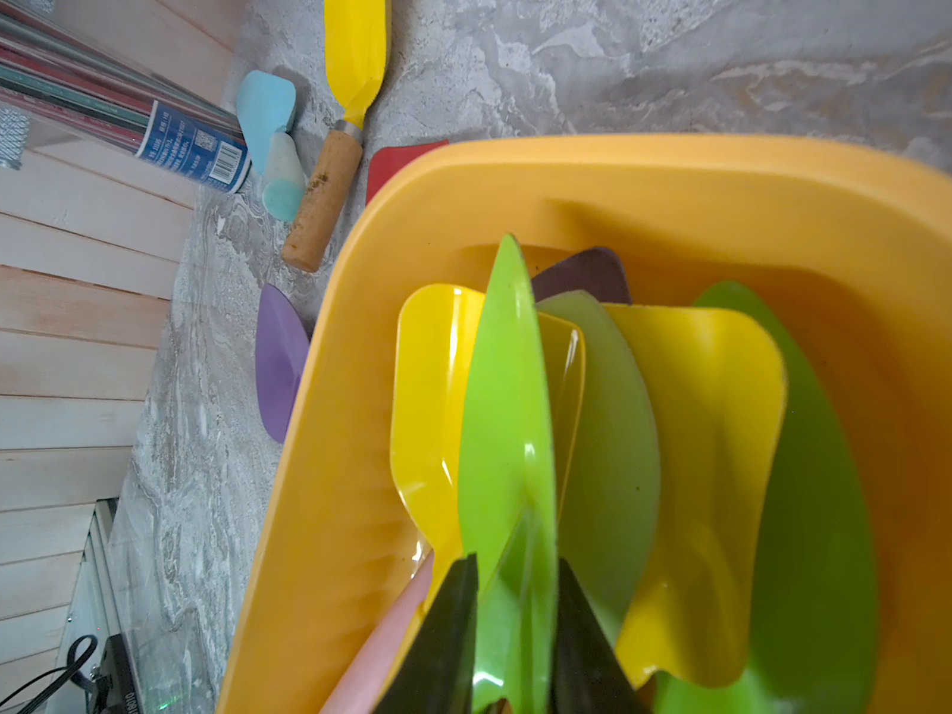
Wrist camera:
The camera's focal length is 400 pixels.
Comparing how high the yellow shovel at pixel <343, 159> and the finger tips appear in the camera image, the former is higher.
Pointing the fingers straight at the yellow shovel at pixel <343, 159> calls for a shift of 4.1 inches to the left and 3.0 inches up.
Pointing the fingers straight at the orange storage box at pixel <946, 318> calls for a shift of 2.3 inches to the right and 2.6 inches up.
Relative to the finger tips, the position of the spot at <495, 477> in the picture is higher.
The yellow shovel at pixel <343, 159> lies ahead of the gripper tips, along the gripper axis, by 7.9 inches.
